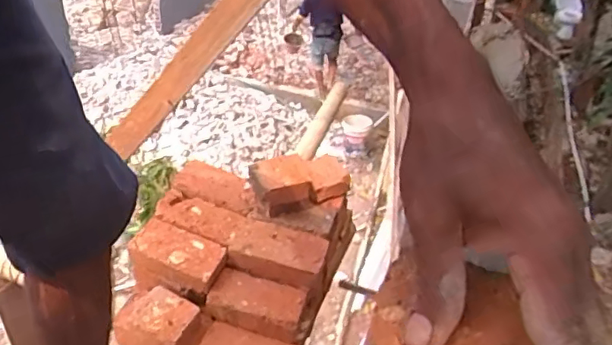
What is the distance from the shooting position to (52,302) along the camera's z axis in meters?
0.61

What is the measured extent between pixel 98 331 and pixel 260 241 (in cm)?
33.9

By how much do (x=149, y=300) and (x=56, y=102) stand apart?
476mm

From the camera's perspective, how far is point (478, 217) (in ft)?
0.82

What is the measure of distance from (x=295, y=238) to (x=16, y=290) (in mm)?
685

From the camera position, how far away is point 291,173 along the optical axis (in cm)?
94.9

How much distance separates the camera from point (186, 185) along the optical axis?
1.03m

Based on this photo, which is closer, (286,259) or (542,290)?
(542,290)

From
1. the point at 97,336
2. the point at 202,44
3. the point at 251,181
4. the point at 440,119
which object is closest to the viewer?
the point at 440,119

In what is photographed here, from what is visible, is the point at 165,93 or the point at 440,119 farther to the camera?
the point at 165,93

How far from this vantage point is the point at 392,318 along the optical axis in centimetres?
27.7

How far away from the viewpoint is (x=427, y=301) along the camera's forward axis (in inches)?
10.40

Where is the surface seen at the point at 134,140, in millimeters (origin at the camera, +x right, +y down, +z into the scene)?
(-336, -62, 1048)

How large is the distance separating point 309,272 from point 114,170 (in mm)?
416

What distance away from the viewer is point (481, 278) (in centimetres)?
30.1

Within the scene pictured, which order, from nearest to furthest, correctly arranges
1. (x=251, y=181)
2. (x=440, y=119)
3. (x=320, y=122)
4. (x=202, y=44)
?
1. (x=440, y=119)
2. (x=202, y=44)
3. (x=251, y=181)
4. (x=320, y=122)

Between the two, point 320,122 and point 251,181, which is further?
point 320,122

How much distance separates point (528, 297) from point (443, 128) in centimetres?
8.1

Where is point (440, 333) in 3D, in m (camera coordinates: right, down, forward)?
(0.061, 0.073, 0.258)

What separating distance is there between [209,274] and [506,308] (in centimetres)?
67.0

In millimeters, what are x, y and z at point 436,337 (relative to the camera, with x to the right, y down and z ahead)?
(59, 75, 257)

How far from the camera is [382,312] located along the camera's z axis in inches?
11.12

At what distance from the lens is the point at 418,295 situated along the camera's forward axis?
0.884ft
